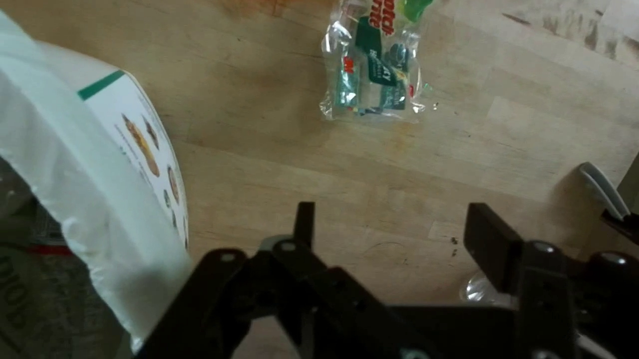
Which lies at a shorter distance from the camera: pixel (27, 229) or pixel (483, 37)? Answer in JSON.
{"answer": "pixel (27, 229)"}
Work out how far pixel (68, 307) is from the camera's viewpoint. Give it in mm. Answer in JSON.
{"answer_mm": 243}
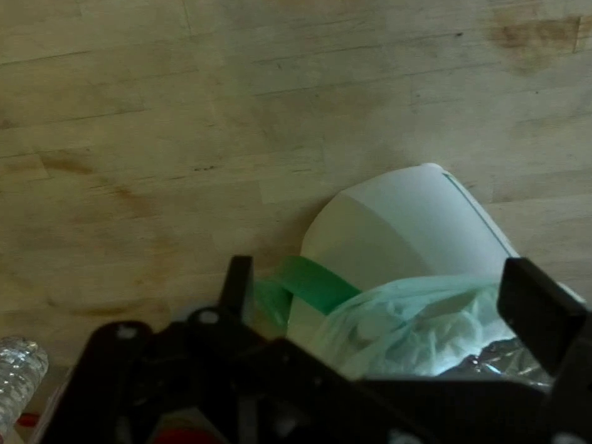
Work out how far pixel (80, 364) is from the camera's viewpoint. Give it in mm. Answer in JSON.
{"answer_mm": 96}
